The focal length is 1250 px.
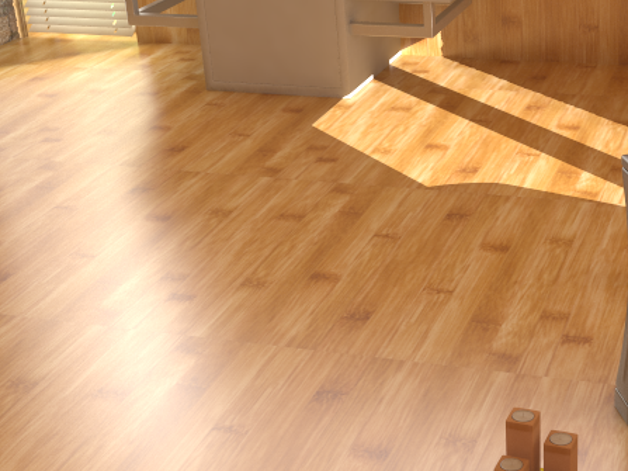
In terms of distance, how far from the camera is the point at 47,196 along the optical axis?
3238mm

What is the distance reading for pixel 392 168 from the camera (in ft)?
10.6

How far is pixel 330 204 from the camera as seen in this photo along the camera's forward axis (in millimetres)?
3046

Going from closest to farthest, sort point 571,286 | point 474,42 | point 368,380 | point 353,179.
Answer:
point 368,380, point 571,286, point 353,179, point 474,42

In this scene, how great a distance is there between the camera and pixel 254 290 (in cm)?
264

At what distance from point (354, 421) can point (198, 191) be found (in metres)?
1.19

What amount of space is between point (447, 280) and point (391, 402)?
50 cm

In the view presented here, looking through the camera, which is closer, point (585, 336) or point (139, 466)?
point (139, 466)

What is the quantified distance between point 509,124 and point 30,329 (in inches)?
60.8

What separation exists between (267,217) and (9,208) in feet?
2.17

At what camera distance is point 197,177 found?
3.28 m

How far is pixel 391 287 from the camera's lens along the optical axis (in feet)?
8.52

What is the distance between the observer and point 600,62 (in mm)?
3980

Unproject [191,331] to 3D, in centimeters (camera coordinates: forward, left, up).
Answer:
(249, 24, -19)

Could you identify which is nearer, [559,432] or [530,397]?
[559,432]

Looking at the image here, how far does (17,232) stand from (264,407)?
1.07 meters

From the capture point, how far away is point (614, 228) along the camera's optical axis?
2784 millimetres

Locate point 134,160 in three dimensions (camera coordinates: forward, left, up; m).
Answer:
(3.43, 0.48, 0.20)

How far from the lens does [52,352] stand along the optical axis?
2.46 m

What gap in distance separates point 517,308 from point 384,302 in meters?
0.27

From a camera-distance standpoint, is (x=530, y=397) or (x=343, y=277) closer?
(x=530, y=397)

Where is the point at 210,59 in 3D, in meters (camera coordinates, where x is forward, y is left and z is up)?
(3.95, 0.32, 0.54)

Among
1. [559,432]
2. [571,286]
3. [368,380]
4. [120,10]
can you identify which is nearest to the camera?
[559,432]
